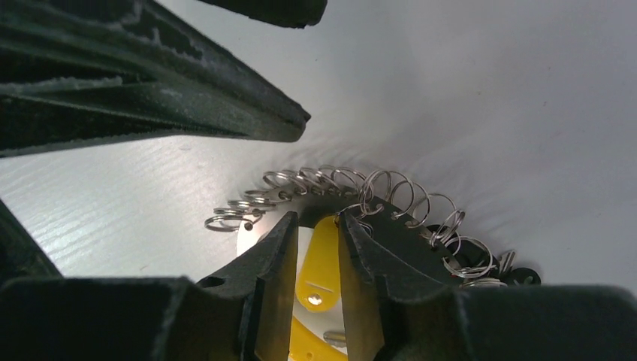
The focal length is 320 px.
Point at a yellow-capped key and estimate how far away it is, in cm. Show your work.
Position in the image: (319, 274)
Edges: (317, 223), (317, 311)
Span in pixels = 311 - 223 = 88 px
Actual span: about 4.2 cm
Distance = focal length * actual span / span in pixels = 320 * 4.2 / 88 = 15.3 cm
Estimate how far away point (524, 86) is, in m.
0.15
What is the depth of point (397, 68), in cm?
14.8
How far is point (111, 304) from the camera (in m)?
0.03
